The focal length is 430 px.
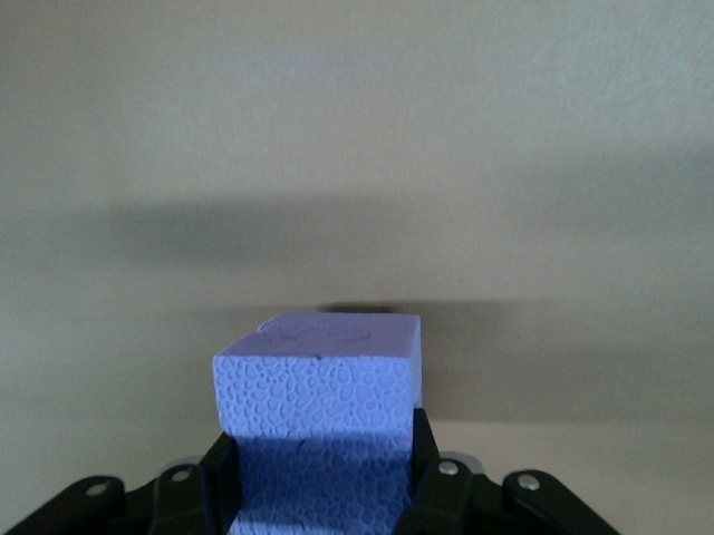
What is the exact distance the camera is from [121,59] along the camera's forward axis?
185mm

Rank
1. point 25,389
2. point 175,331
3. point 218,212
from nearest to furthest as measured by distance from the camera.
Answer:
point 218,212
point 175,331
point 25,389

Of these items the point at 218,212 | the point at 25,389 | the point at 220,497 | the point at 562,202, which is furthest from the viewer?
the point at 25,389

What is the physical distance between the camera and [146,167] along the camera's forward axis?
19.7cm

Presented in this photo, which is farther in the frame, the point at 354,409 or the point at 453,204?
the point at 453,204

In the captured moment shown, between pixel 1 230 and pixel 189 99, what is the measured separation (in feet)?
0.42

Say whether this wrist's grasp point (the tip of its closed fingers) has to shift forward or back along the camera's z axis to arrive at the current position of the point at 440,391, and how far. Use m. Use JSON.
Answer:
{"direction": "forward", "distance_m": 0.040}

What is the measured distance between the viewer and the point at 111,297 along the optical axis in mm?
221

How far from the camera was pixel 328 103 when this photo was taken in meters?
0.18

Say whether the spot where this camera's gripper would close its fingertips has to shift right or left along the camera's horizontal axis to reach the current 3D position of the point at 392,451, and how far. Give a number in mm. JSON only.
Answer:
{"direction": "right", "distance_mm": 20}

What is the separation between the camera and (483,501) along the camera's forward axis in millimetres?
107

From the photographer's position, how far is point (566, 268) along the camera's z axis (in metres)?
0.18

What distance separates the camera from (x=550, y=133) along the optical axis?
165mm

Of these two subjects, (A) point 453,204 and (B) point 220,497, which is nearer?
(B) point 220,497

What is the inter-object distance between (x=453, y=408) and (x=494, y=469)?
39 mm

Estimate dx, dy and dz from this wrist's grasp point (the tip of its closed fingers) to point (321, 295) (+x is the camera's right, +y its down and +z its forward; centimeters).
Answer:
(-0.7, -4.7, 3.7)

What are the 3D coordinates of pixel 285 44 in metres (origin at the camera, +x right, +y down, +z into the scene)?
(-0.030, -0.091, 0.172)

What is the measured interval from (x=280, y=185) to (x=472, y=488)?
138mm

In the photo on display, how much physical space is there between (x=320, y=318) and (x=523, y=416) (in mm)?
109

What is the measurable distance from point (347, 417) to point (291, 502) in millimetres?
34

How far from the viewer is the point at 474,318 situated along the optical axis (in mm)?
191

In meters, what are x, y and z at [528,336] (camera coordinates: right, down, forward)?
(0.074, 0.029, 0.189)

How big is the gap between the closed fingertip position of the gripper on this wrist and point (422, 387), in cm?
5.7

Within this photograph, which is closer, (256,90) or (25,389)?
(256,90)

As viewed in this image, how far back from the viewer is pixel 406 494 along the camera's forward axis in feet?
0.40

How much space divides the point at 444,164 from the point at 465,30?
0.05 meters

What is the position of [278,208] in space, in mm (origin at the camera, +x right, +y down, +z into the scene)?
(-36, -27, 192)
